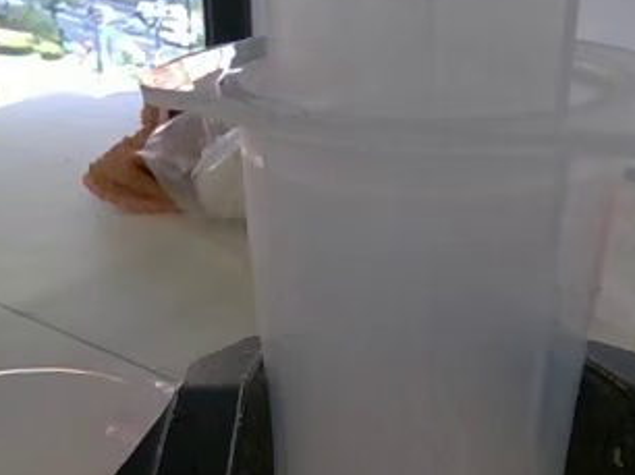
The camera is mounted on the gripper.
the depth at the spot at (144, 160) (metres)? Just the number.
0.560
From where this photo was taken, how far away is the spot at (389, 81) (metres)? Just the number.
0.074
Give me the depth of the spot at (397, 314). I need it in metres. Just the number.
0.075
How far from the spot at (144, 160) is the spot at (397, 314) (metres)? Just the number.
0.504
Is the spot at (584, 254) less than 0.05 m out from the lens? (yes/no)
no
